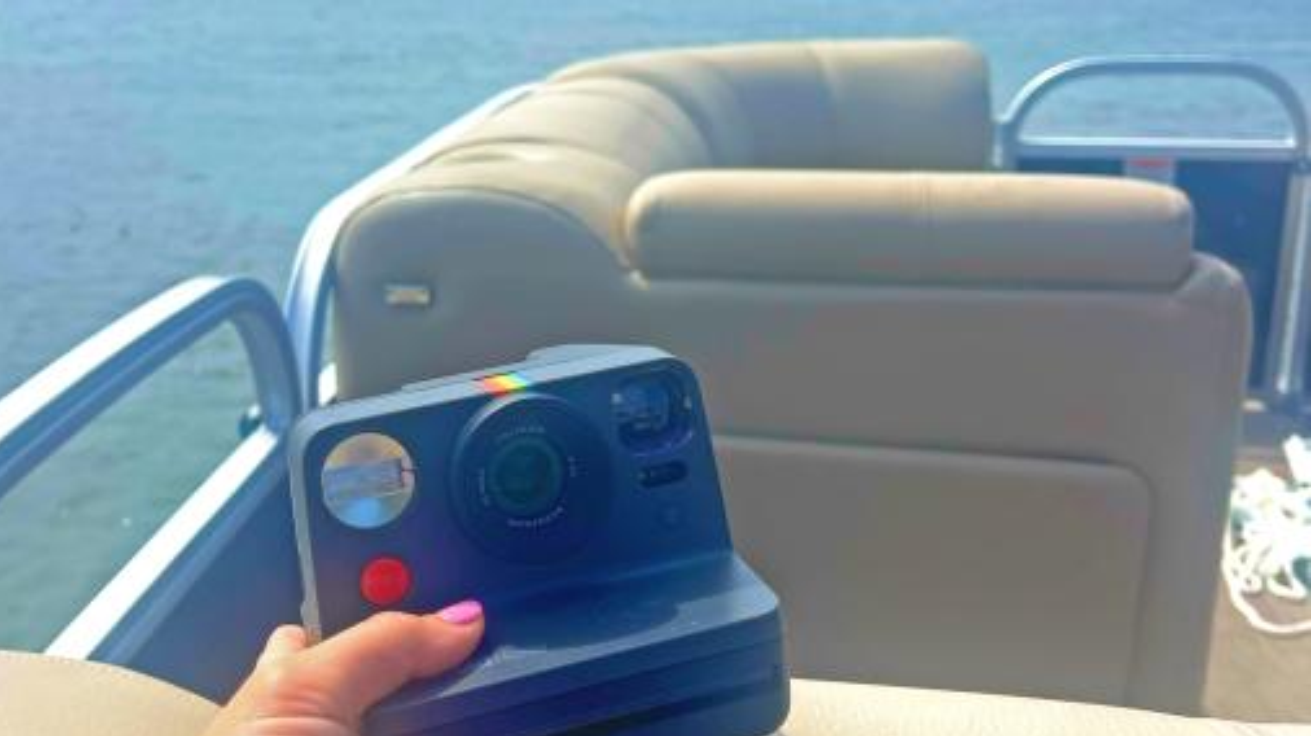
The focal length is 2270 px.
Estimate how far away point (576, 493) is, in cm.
55.9
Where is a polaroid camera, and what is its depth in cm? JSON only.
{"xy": [545, 576], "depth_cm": 55.7}
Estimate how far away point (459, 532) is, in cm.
55.3
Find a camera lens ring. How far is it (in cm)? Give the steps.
Position in the image: (535, 478)
Opposite edges: (524, 395), (535, 561)
Apparent span = √((535 − 524)² + (561 − 395)²) = 166 px
Actual span ≈ 4.1 cm
Depth = focal length × actual span ÷ apparent span = 2270 × 4.1 ÷ 166 = 56.1 cm
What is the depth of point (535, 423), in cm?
55.2
